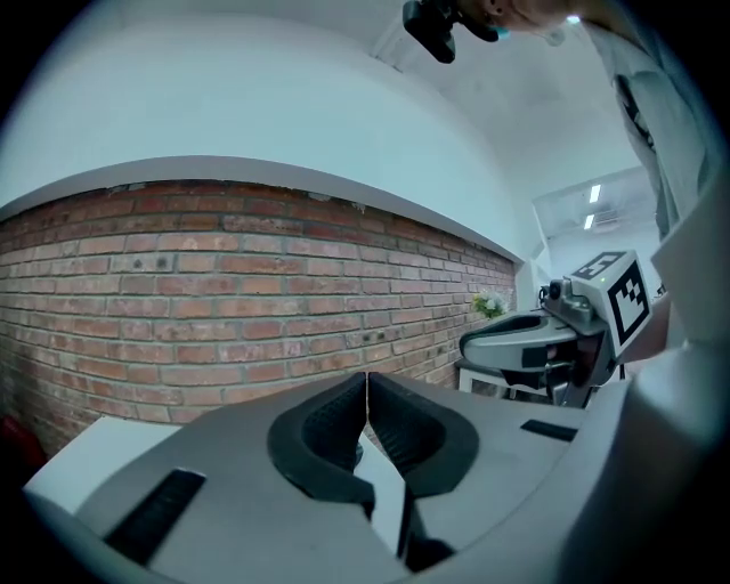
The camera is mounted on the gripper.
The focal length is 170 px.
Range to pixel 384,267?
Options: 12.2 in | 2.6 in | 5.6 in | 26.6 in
26.6 in
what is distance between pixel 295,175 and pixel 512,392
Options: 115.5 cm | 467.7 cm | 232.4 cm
232.4 cm
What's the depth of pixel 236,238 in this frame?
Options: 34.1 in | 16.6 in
16.6 in
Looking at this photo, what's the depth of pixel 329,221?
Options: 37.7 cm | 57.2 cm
57.2 cm
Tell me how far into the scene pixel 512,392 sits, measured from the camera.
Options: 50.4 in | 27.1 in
50.4 in
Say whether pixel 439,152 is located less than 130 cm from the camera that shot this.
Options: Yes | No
Yes
